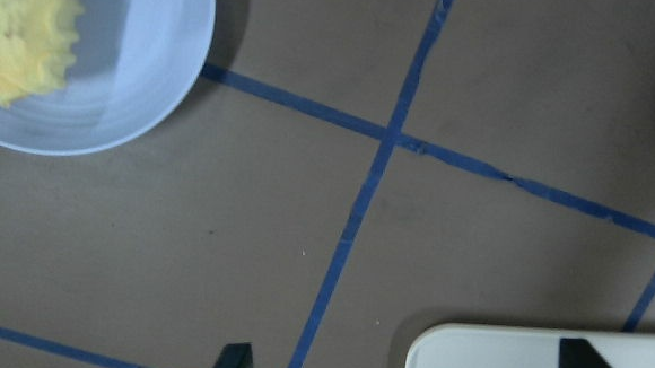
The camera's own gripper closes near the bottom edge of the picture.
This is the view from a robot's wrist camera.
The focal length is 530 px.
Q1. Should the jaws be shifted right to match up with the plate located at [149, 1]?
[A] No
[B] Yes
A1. A

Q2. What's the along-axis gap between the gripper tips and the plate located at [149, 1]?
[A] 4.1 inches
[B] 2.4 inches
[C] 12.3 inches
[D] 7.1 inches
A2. D

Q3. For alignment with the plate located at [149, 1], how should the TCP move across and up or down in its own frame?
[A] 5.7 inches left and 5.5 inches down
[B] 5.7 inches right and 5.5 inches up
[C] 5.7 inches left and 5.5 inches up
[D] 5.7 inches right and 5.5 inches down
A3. C

